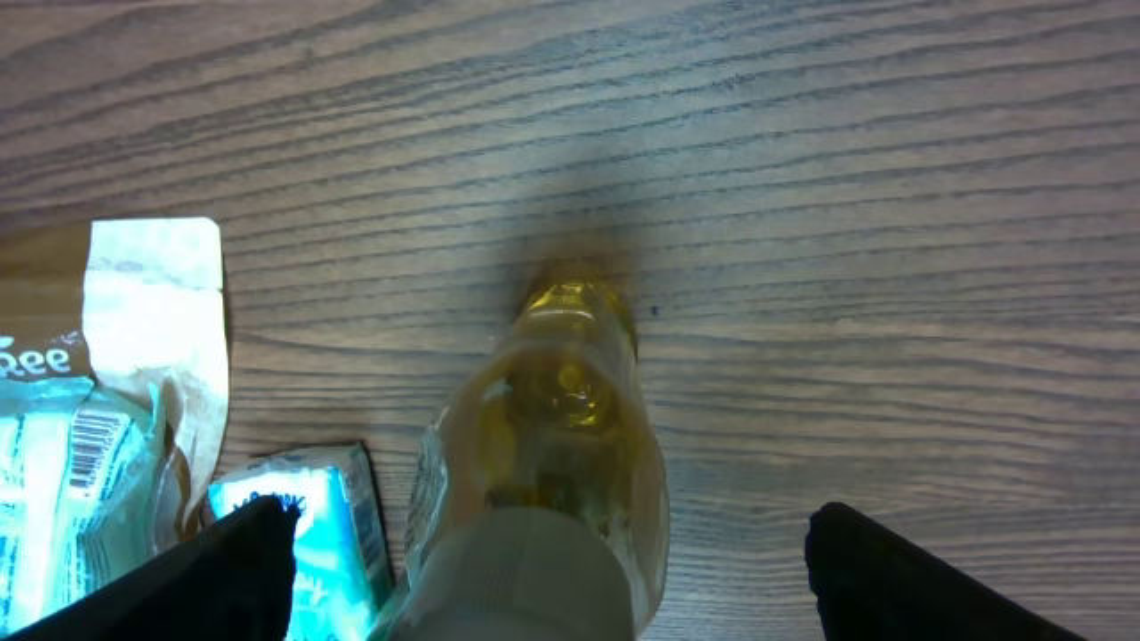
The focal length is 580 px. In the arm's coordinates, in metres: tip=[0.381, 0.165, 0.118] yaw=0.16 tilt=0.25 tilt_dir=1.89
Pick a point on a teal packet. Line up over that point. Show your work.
Teal packet: pixel (317, 478)
Going straight down, the gripper lands at: (580, 352)
Offset right in the picture ~ -0.093 m
Offset up in the picture ~ -0.043 m
Picture right, in the arm's axes = (cos(yaw), sin(yaw)) = (cos(0.16), sin(0.16)) = (0.987, 0.159)
Picture up, in the arm's axes = (-sin(yaw), cos(yaw)) = (-0.159, 0.987)
Move = offset right * picture right + offset up * picture up = -0.093 * (0.987, 0.159) + (-0.043) * (-0.159, 0.987) = (-0.085, -0.057) m
New position = tip + move = (0.381, 0.165) + (-0.085, -0.057) = (0.296, 0.108) m
Distance to move = sqrt((-0.085)**2 + (-0.057)**2) = 0.102 m
Lined up before moving (within 0.02 m)? 0.102 >= 0.02, so no
